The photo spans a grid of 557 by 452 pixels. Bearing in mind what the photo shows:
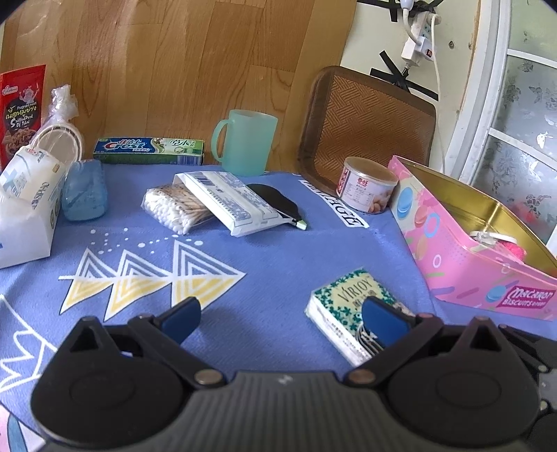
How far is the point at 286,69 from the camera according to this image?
0.418m

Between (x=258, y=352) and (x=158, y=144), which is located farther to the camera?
(x=158, y=144)

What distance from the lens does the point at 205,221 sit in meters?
0.249

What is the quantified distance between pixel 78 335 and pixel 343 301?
0.483 ft

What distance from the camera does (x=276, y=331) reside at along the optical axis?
0.522ft

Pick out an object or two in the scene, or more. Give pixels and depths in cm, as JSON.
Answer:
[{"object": "pack", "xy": [351, 306], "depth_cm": 16.0}]

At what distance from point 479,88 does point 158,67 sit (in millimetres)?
802

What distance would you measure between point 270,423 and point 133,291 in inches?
5.87

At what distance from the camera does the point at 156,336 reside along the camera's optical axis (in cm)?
7.7

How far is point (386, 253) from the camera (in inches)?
10.40

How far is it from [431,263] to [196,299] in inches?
8.84

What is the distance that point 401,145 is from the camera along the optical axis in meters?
0.541

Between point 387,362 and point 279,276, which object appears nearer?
point 387,362

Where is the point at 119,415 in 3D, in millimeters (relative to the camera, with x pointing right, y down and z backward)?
(-37, 40, -39)

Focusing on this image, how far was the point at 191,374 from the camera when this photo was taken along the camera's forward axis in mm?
61

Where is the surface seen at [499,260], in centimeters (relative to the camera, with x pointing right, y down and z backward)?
(20.4, 2.0, -18.5)

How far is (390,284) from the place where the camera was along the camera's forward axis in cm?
22.0

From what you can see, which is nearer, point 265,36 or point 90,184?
point 90,184
